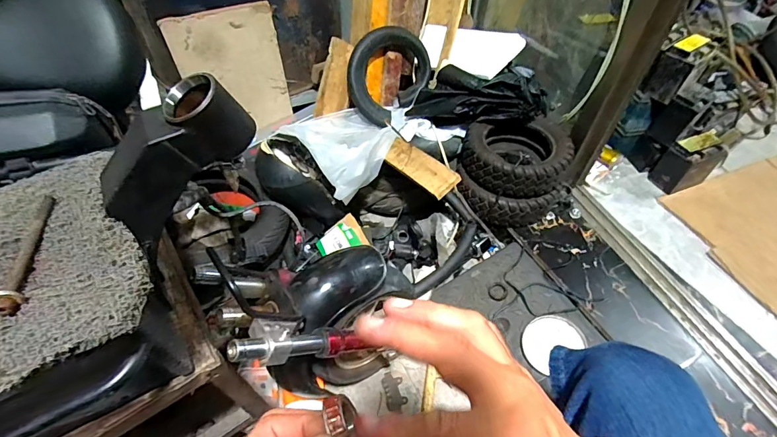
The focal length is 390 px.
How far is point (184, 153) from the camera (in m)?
0.307
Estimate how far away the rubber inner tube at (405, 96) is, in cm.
102.9
